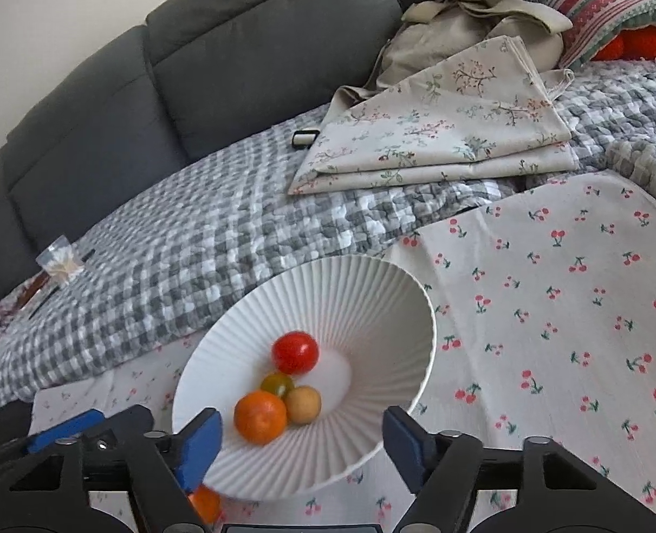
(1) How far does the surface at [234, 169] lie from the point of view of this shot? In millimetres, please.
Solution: Maybe 679 mm.
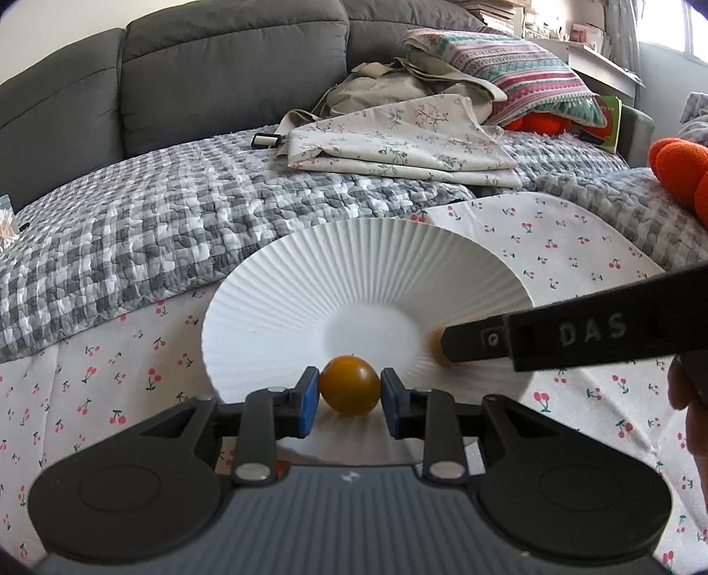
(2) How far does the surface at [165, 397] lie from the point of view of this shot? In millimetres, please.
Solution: Maybe 196 mm.
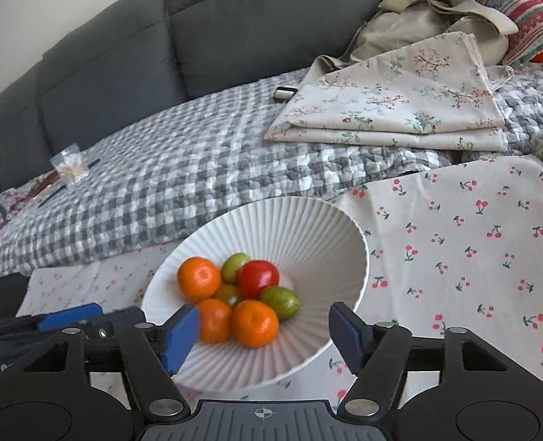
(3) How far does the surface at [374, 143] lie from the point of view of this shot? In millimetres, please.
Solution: Maybe 375 mm.
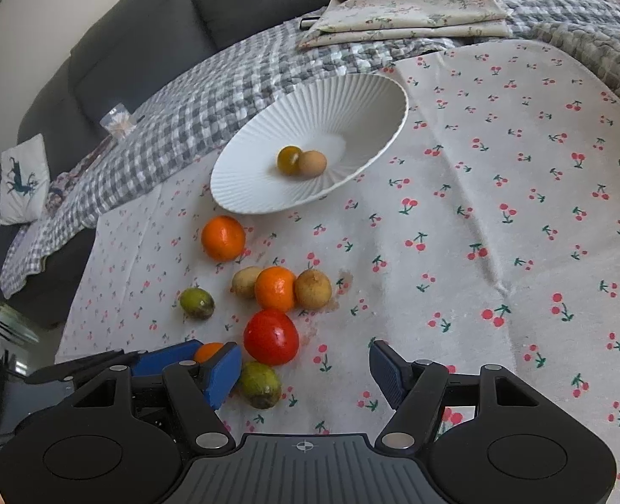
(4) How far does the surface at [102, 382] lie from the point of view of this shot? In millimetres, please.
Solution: Maybe 71 mm.
